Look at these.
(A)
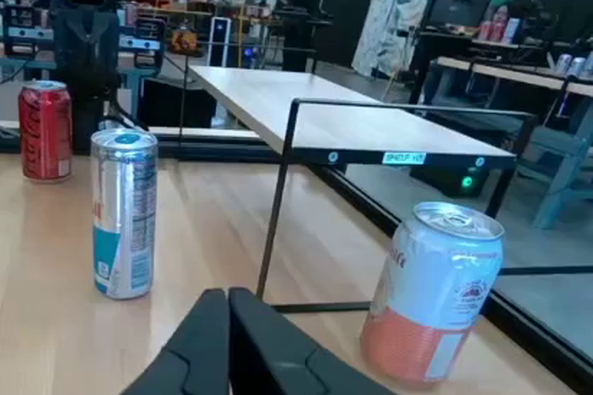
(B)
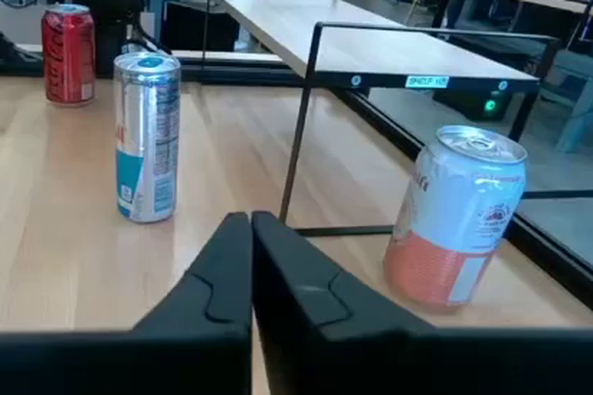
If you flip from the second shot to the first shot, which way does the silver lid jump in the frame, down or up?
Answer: Down.
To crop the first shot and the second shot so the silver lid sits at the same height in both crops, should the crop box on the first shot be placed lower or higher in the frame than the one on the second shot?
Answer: Lower.
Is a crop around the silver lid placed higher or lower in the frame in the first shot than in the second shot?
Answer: Lower.
